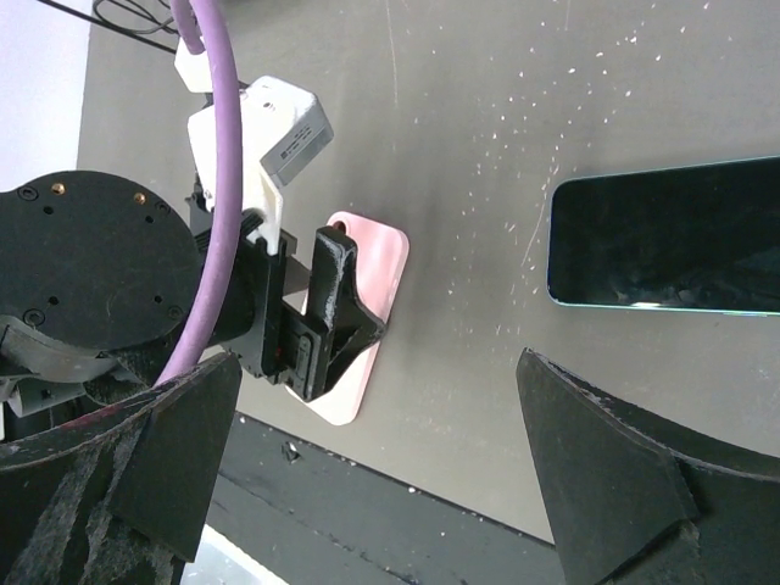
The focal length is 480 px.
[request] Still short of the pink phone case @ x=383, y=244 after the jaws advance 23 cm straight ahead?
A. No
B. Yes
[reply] A
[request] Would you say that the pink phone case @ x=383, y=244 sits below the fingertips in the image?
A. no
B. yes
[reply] A
